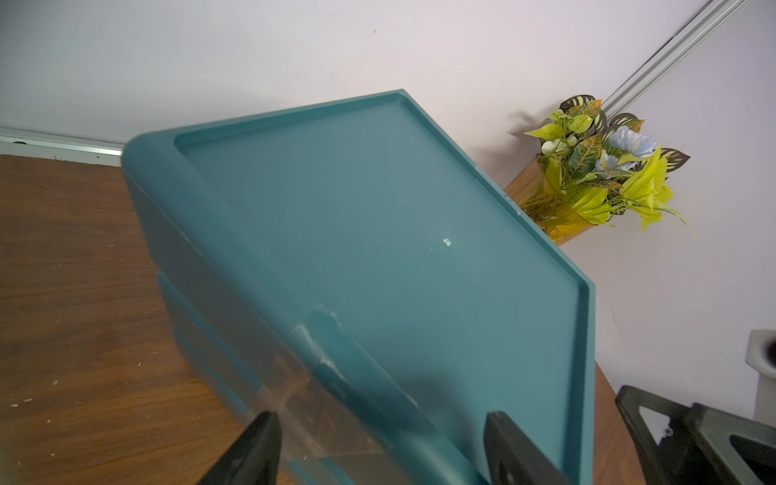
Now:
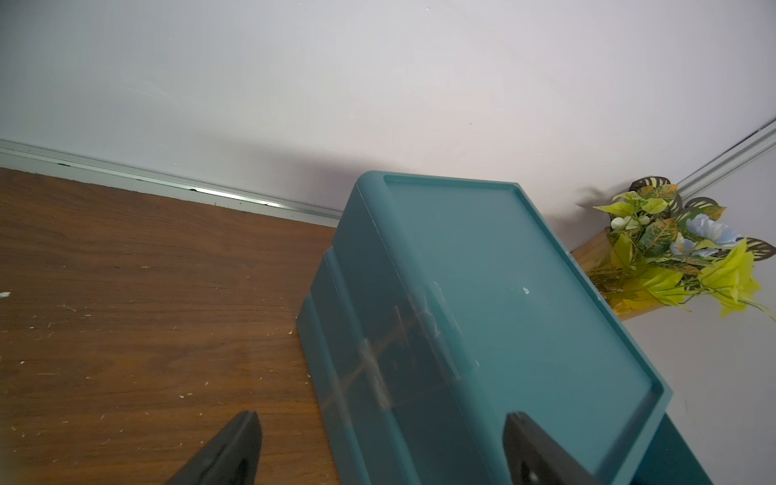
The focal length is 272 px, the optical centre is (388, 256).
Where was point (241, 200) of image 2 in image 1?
[99, 154]
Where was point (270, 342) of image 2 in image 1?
[151, 320]
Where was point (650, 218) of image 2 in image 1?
[577, 139]
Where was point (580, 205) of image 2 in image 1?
[512, 134]
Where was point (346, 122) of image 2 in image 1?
[212, 31]
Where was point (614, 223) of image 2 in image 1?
[544, 148]
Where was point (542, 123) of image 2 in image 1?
[460, 30]
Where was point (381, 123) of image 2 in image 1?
[262, 32]
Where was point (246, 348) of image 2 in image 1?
[115, 331]
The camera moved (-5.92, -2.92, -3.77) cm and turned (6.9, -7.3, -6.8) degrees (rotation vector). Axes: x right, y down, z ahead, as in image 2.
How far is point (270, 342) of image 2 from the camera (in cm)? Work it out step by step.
In image 1: (151, 320)
Lens distortion: small
Corrected for the turn = (151, 320) rotated by (-6.9, 7.3, 6.8) degrees = (194, 323)
Disparity in x = 194 - 270 = -76 px
Pixels from centre = 194 - 388 = -194 px
Depth = (focal length · move right - pixels from centre · move ahead) / disparity = (272 · (-5.92) - (-194) · (-3.77)) / (-76) = (-1610.24 - 731.38) / (-76) = -2341.62 / (-76) = 30.8 cm
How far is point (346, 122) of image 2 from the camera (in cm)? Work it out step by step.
In image 1: (212, 31)
Lens distortion: small, but non-square pixels can throw off triangulation
Depth by eye ≈ 34.9 cm
